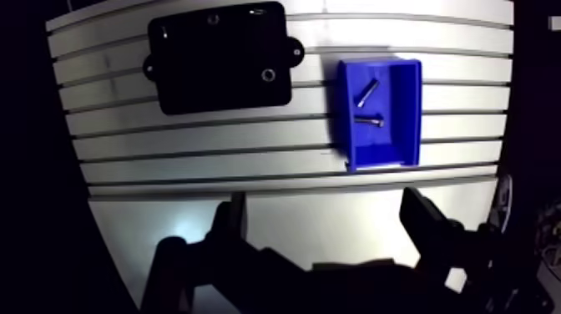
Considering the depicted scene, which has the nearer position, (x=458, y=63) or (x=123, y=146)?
(x=458, y=63)

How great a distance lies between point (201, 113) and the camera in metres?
0.489

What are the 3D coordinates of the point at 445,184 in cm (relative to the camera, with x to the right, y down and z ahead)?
(31.2, 4.3, 50.2)

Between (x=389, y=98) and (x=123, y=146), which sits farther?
(x=123, y=146)

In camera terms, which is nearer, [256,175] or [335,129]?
[335,129]

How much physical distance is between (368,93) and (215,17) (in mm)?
245

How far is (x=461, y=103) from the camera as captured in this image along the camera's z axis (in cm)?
44.7

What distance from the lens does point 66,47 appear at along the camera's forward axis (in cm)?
44.6

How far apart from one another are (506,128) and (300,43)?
43.0 centimetres

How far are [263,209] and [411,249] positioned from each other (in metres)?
0.302

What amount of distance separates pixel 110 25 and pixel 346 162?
432 mm

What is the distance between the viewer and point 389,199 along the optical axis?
52.1cm

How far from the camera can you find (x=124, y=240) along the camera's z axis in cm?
59.8

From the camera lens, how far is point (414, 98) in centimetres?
39.0

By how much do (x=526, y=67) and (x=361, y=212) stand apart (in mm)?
419

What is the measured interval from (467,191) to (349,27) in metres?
0.362

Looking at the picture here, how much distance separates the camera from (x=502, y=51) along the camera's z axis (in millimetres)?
400

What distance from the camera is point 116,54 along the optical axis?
45.2cm

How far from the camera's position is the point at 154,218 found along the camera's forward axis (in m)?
0.568

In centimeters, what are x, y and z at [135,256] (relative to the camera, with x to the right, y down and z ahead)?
(-28.0, 20.4, 61.5)

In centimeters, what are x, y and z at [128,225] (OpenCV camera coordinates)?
(-27.7, 12.9, 58.1)
